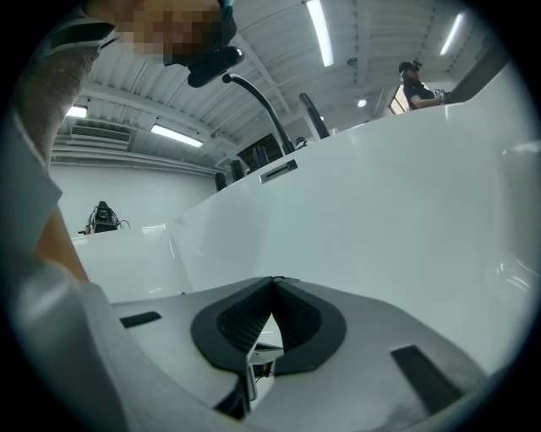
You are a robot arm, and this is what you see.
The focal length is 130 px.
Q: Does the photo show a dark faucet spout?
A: Yes.
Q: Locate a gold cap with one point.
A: I can't see the gold cap here.
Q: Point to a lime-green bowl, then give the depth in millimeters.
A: I'd need a view that shows the lime-green bowl, and this one doesn't.
